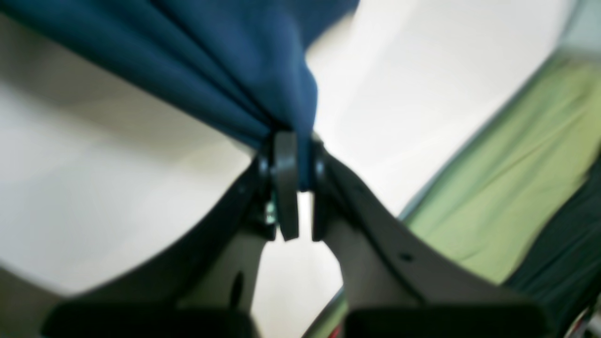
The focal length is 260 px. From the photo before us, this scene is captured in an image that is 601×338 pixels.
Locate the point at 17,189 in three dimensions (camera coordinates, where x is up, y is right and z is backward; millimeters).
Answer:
(-13, -187, -166)

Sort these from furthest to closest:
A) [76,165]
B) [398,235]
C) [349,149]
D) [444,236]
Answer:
[444,236] > [349,149] > [76,165] > [398,235]

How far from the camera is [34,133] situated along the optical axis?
0.158 metres

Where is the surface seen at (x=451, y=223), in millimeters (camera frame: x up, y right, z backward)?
(-73, 202, -345)

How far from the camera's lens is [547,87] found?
31.6cm

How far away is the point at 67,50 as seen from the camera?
0.149m

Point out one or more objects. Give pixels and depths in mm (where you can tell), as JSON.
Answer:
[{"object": "gathered cloth", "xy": [211, 56]}, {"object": "green cloth", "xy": [516, 178], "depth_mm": 364}]

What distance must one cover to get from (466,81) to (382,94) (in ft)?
0.340

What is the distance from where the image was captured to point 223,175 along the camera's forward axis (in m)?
0.210

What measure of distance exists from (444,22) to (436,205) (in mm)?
203

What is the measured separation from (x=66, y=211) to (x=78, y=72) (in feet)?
0.320

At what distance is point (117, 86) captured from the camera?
0.538ft

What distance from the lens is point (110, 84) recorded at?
0.162 m

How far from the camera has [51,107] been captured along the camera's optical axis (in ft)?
0.513

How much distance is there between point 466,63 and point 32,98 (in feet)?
1.141

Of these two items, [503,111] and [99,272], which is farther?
[503,111]

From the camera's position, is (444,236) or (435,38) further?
(444,236)

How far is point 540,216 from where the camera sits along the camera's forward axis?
0.433 meters
